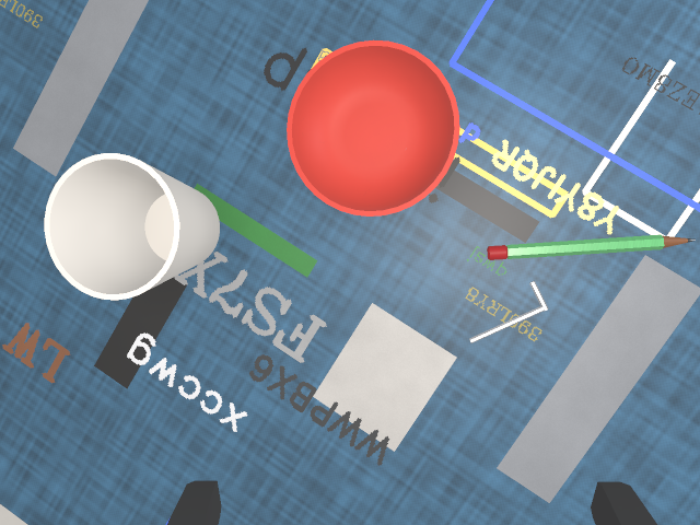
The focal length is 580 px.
Say the depth of the hex key at [517, 318]. Round it.
=> 34 cm
If I'm looking through this camera, how far away is the point at [245, 261]? Round it.
=> 37 cm
What's the range from the camera to the cup at [126, 226]? Round it.
=> 36 cm
